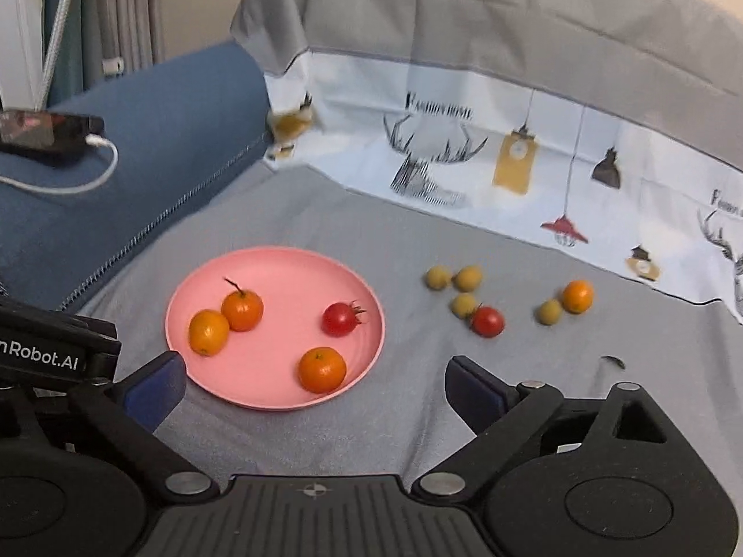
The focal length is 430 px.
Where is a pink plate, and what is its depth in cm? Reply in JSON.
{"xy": [286, 269], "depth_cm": 45.8}
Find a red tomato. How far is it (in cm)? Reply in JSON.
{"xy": [486, 322], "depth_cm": 40.6}
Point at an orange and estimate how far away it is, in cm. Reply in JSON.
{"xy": [576, 296], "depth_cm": 42.9}
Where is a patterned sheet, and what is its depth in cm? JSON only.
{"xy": [523, 148], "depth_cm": 63.8}
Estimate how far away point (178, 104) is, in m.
0.497
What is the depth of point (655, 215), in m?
0.562
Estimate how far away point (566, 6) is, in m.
0.524
